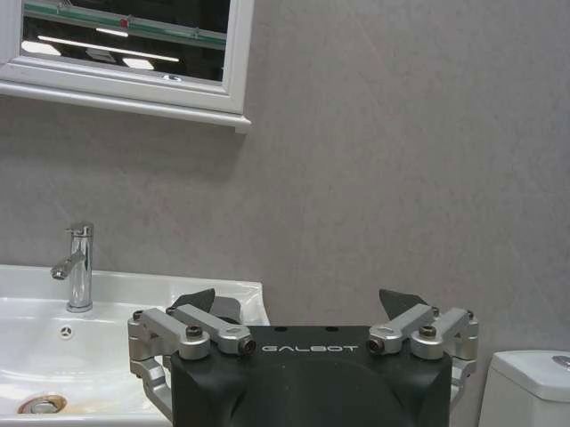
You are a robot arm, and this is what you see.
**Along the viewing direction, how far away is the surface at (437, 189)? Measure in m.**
0.943

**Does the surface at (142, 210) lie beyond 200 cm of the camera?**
No

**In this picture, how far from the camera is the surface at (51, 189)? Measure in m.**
0.800

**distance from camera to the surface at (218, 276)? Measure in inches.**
34.6

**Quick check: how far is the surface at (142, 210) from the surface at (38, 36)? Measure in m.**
0.407

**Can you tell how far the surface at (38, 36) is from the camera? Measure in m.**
0.698

